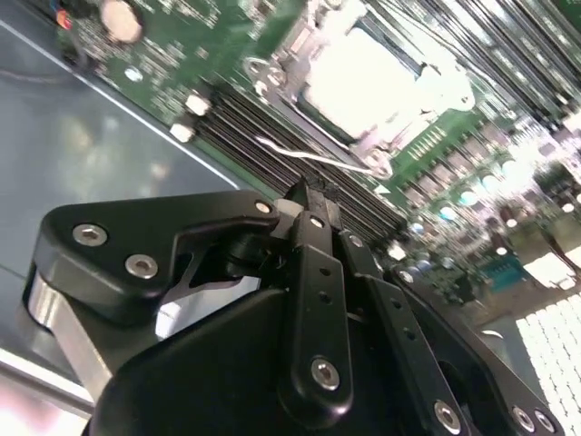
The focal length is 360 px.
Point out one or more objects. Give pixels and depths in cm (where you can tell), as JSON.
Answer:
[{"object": "cpu cover", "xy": [344, 128], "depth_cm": 19.2}, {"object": "thin wire locking lever", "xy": [312, 156]}]

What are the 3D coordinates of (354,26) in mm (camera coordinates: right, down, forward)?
(30, -87, 164)

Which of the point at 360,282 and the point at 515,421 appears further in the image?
the point at 360,282

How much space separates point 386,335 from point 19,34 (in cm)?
23.5

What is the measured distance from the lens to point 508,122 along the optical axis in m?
0.184

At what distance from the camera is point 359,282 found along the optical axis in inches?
4.03

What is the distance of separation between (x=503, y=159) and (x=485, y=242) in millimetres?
61

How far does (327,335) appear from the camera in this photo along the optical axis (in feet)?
0.233

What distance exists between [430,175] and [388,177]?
0.024 metres

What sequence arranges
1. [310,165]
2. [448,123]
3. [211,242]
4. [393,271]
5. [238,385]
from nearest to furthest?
[238,385], [211,242], [393,271], [448,123], [310,165]

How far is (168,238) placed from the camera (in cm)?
7.9

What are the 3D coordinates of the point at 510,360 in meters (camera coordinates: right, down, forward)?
(0.129, 0.084, 0.207)

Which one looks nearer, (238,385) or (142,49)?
(238,385)

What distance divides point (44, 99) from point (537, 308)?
294mm

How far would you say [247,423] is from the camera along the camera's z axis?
0.056 m

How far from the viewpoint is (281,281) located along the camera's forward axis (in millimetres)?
97

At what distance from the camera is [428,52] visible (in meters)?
0.168

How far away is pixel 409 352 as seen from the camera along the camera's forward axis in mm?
76
